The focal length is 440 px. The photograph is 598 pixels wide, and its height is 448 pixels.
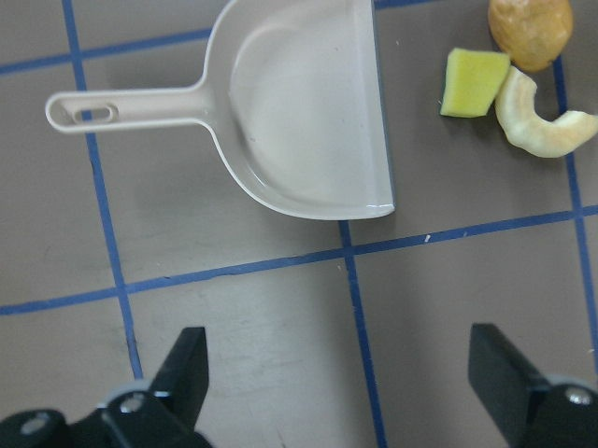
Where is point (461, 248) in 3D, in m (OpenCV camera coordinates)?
(0.159, 0.026, 0.449)

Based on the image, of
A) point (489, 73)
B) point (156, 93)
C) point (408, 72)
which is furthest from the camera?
point (408, 72)

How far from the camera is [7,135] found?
445mm

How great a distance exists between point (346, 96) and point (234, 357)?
0.959 feet

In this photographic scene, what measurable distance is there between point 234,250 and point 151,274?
0.296ft

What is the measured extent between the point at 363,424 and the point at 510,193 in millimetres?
285

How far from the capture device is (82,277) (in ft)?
1.486

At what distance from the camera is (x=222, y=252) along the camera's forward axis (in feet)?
1.478

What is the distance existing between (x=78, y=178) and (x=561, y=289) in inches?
20.05

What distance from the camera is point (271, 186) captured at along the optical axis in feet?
1.464

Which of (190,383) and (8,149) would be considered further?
(8,149)

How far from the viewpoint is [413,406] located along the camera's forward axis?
45.8cm

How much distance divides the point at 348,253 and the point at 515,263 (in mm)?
171

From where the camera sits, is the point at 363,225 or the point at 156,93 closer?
the point at 156,93

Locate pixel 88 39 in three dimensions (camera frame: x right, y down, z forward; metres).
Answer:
(-0.220, -0.185, 0.439)

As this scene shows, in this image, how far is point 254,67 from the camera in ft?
1.440

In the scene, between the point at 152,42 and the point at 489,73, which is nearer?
the point at 489,73

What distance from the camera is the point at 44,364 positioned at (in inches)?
18.06

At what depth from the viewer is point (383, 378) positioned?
45.7 centimetres

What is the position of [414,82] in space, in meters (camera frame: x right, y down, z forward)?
(0.109, -0.142, 0.440)

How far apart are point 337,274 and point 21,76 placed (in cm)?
38.0

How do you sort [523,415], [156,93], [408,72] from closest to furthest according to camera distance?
[523,415], [156,93], [408,72]

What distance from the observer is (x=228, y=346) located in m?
0.456
